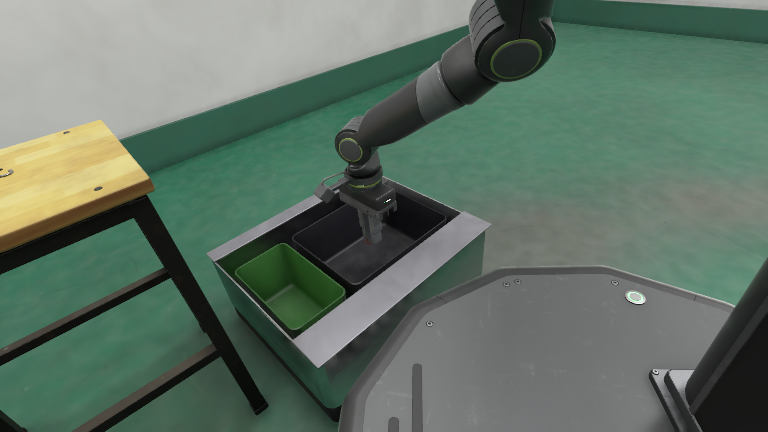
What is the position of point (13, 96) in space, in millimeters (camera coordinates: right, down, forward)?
(-1008, -325, 1095)

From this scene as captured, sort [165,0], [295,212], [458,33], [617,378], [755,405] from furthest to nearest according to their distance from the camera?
[458,33]
[165,0]
[295,212]
[617,378]
[755,405]

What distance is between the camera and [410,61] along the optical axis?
6.476ft

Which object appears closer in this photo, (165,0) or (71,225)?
(71,225)

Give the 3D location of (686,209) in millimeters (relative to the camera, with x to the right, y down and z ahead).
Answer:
(745, -16, 991)

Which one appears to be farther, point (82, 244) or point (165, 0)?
point (165, 0)

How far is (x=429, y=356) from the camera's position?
1.417 feet

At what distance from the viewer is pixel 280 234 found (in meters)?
0.839

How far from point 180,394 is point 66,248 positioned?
2.183ft

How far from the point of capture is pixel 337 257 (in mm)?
884

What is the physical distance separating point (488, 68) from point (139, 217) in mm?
432

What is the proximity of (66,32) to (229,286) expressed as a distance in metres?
0.955

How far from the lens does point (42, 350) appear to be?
0.815 m

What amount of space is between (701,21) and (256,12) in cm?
217.9

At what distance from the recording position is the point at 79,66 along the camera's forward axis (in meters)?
1.161

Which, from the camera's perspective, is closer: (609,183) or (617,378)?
(617,378)

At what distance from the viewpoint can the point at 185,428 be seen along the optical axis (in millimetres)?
659

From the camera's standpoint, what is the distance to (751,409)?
280 mm

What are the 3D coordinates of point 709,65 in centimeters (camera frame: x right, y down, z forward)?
(141.6, -65.5, 175.0)

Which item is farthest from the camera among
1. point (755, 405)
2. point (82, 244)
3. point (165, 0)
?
point (165, 0)

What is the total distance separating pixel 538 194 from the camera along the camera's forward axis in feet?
3.595

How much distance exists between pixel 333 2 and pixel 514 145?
92.1 cm

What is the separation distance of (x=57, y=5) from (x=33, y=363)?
0.921 meters
